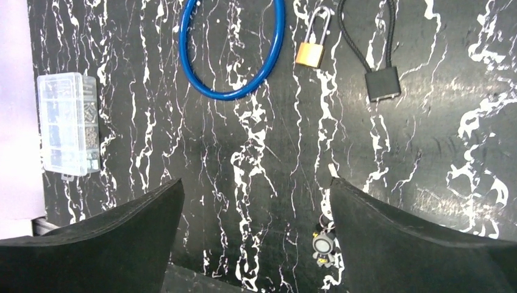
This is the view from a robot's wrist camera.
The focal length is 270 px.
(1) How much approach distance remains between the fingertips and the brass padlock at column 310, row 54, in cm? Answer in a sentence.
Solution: Measured along the approach axis, the fingertips are short of the brass padlock at column 310, row 54 by 21.9 centimetres.
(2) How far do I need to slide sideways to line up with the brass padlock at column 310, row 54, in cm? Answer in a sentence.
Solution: Taken left-right from the claw, the brass padlock at column 310, row 54 is located 6.8 centimetres right.
